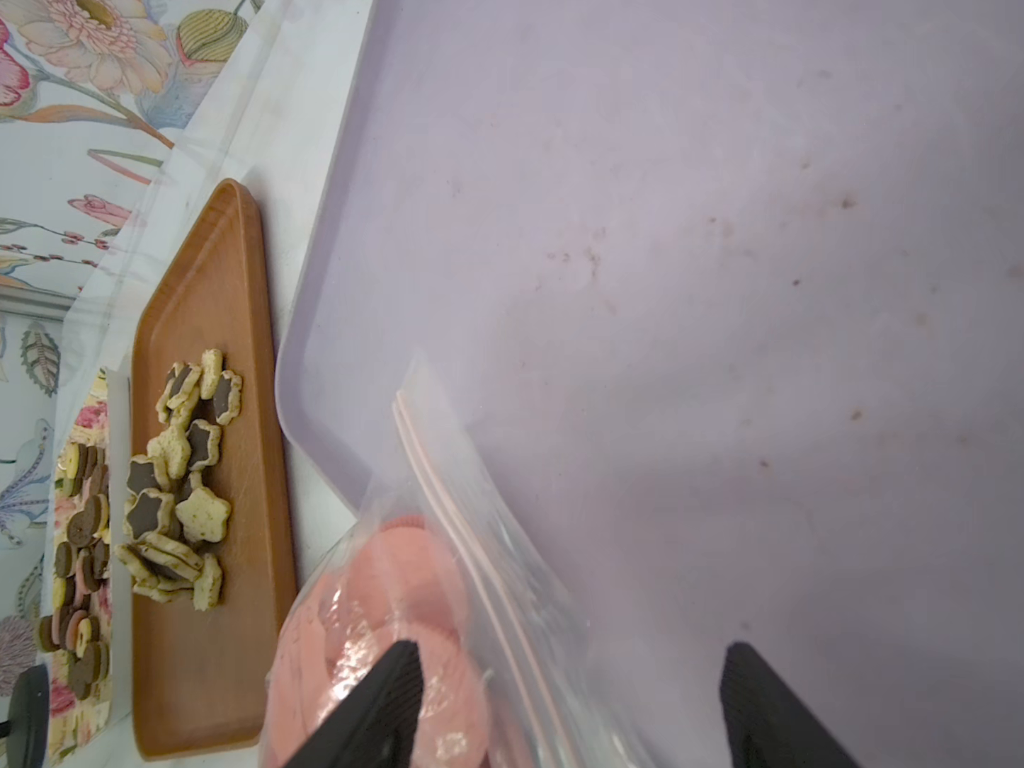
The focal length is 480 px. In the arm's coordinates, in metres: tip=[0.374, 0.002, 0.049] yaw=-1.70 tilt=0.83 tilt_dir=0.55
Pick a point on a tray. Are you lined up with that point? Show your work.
Tray: at (789, 294)
Spot straight below the gripper: (647, 635)
Offset right in the picture ≈ 0.039 m
Offset up in the picture ≈ 0.077 m
Picture right, in the arm's axes = (cos(yaw), sin(yaw)) = (cos(-1.70), sin(-1.70)) = (-0.129, -0.992)
Picture up, in the arm's axes = (-sin(yaw), cos(yaw)) = (0.992, -0.129)
Move = offset right × picture right + offset up × picture up = 0.039 × (-0.129, -0.992) + 0.077 × (0.992, -0.129) = (0.071, -0.049) m
New position = tip + move = (0.374, 0.002) + (0.071, -0.049) = (0.445, -0.047) m
Distance to move = √(0.071² + (-0.049)²) = 0.086 m
Lined up (within 0.02 m)? 0.086 ≥ 0.02, so no
